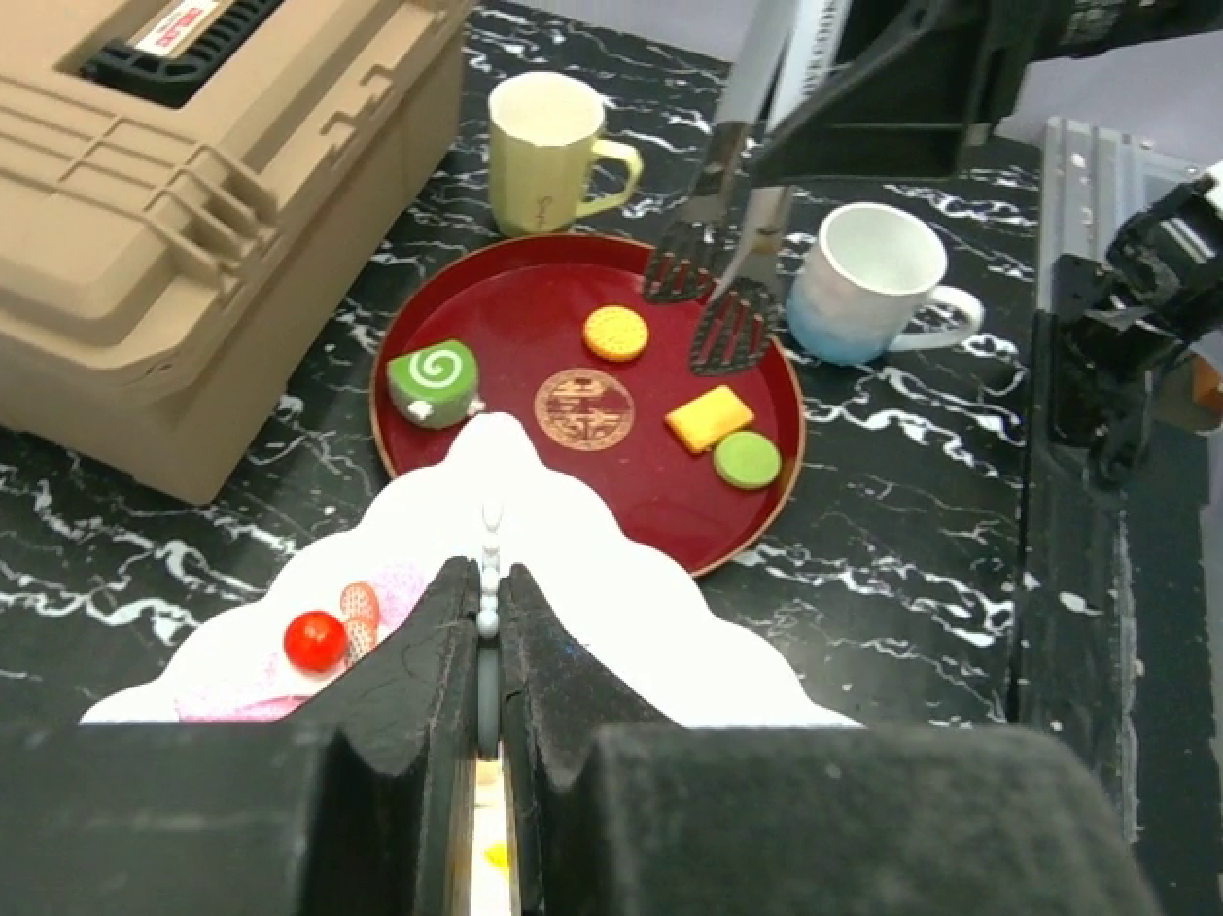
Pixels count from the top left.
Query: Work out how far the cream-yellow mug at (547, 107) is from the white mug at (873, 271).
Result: 26.8 centimetres
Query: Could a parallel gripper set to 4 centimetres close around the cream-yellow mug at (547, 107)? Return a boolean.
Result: False
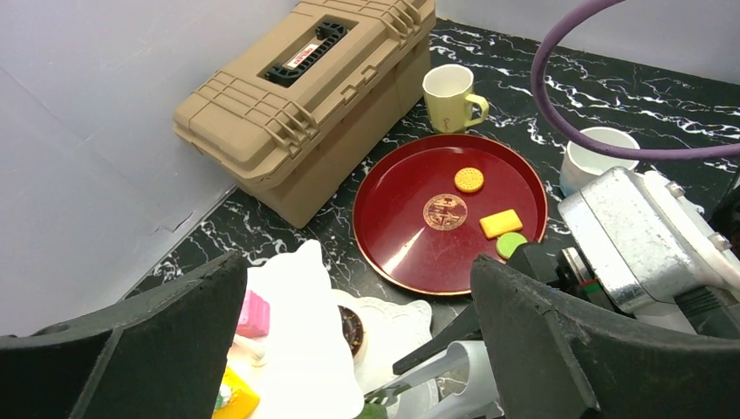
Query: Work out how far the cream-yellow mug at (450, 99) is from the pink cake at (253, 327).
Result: 47.5 centimetres
